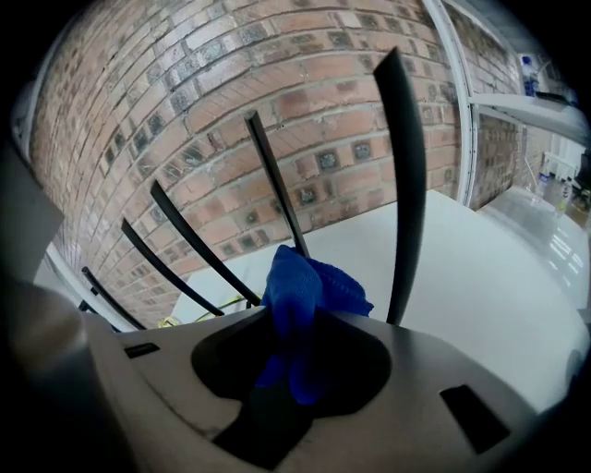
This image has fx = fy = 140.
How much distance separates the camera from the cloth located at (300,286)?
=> 0.096 m
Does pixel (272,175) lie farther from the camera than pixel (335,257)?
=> no
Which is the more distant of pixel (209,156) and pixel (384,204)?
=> pixel (384,204)
